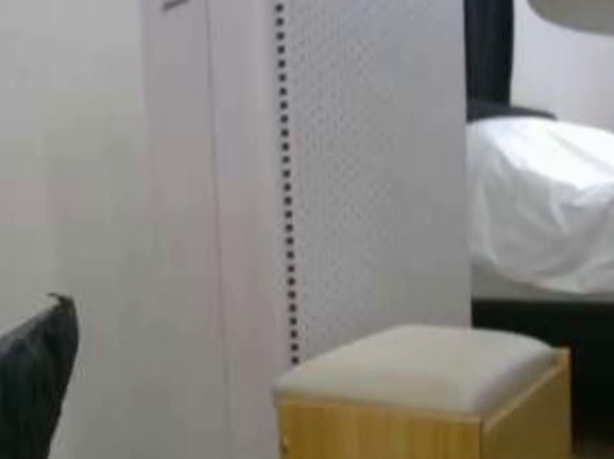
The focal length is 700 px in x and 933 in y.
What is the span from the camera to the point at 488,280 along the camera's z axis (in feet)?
6.688

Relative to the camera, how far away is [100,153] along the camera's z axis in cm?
150.5

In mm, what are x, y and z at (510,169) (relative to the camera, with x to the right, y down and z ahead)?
(576, -123, 2010)

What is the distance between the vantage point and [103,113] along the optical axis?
1.514 m

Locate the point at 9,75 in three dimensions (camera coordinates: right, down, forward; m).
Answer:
(-0.568, -0.217, 1.357)

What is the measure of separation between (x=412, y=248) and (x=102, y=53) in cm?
75.6

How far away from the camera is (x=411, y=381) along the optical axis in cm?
73.5

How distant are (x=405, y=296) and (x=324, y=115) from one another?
0.300 m

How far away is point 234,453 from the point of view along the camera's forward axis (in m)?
1.045

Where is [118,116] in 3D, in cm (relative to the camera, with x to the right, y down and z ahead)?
(-41.1, -17.9, 154.3)

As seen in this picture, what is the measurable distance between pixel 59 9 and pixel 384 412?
1.041 m

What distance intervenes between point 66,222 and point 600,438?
1632 millimetres

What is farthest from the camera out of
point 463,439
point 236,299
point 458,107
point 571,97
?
point 571,97

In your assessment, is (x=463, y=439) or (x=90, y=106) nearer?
(x=463, y=439)

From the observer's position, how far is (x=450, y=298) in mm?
1298

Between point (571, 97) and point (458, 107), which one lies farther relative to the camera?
point (571, 97)

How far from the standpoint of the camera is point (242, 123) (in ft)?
3.291

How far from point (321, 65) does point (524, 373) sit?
438mm

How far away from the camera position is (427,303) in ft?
4.060

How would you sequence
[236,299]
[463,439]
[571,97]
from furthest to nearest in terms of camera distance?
[571,97]
[236,299]
[463,439]

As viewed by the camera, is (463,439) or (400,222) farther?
(400,222)

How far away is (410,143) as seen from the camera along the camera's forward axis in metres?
1.197

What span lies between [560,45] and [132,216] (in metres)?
2.585
